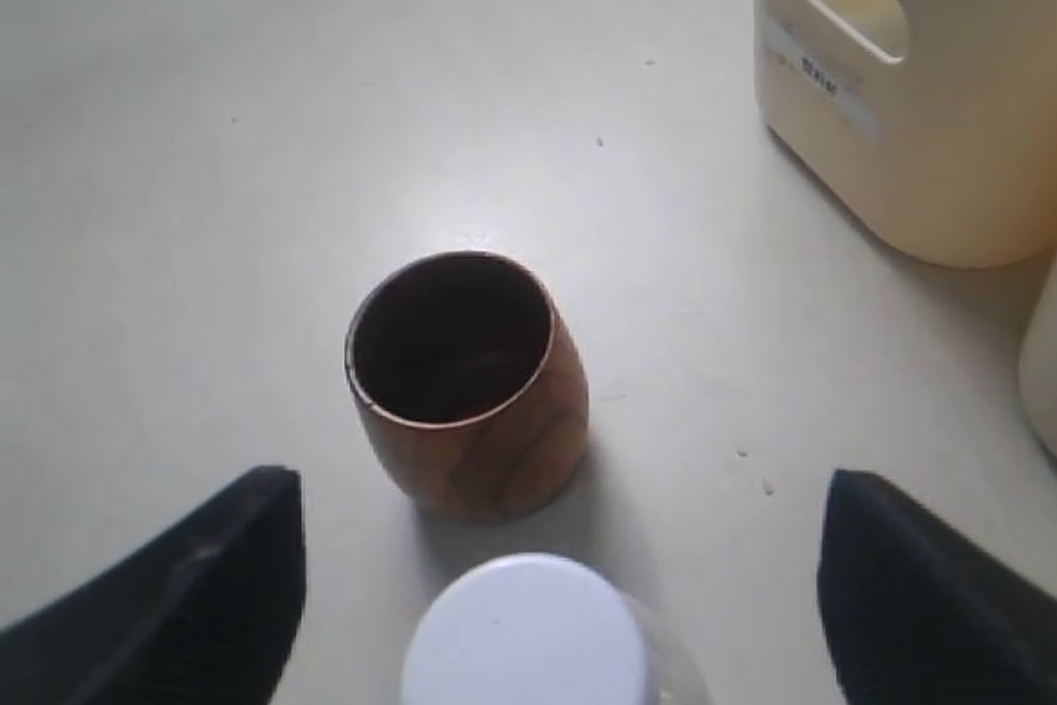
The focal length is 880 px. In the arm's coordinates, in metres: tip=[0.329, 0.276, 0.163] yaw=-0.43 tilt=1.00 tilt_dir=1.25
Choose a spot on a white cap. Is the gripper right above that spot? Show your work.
White cap: at (528, 668)
Going straight down, the gripper lands at: (590, 588)
Offset right in the picture ≈ -0.010 m
Offset up in the picture ≈ -0.011 m
Picture right, in the arm's axes = (cos(yaw), sin(yaw)) = (cos(-0.43), sin(-0.43)) = (0.909, -0.417)
Picture up, in the arm's axes = (-sin(yaw), cos(yaw)) = (0.417, 0.909)
Move = offset right · picture right + offset up · picture up = -0.010 · (0.909, -0.417) + (-0.011) · (0.417, 0.909) = (-0.014, -0.006) m
Target = tip + move = (0.329, 0.276) + (-0.014, -0.006) = (0.315, 0.270) m
Distance to move = √((-0.014)² + (-0.006)²) = 0.015 m
Lined up (within 0.02 m)? 0.015 < 0.02, so yes
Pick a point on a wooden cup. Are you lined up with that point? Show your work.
Wooden cup: at (460, 357)
Going straight down, the gripper lands at: (590, 588)
Offset right in the picture ≈ -0.060 m
Offset up in the picture ≈ 0.122 m
Picture right, in the arm's axes = (cos(yaw), sin(yaw)) = (cos(-0.43), sin(-0.43)) = (0.909, -0.417)
Picture up, in the arm's axes = (-sin(yaw), cos(yaw)) = (0.417, 0.909)
Move = offset right · picture right + offset up · picture up = -0.060 · (0.909, -0.417) + 0.122 · (0.417, 0.909) = (-0.004, 0.136) m
Target = tip + move = (0.329, 0.276) + (-0.004, 0.136) = (0.325, 0.412) m
Distance to move = √((-0.004)² + 0.136²) = 0.136 m
Lined up (within 0.02 m)? 0.136 ≥ 0.02, so no
